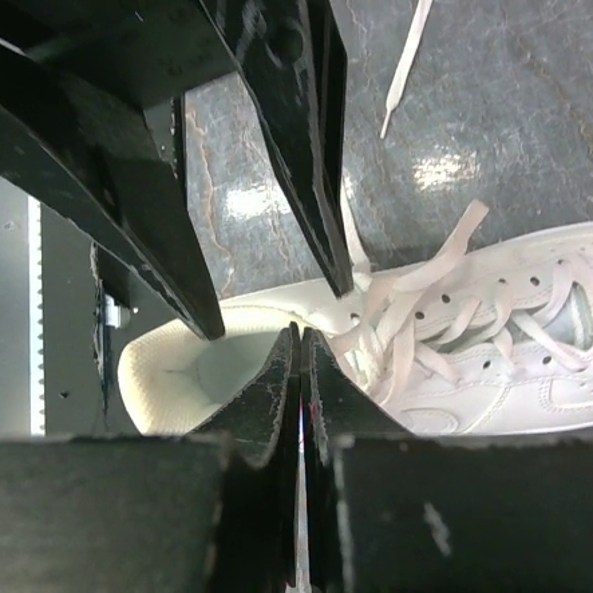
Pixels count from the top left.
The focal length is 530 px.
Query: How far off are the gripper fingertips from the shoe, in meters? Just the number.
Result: 0.129
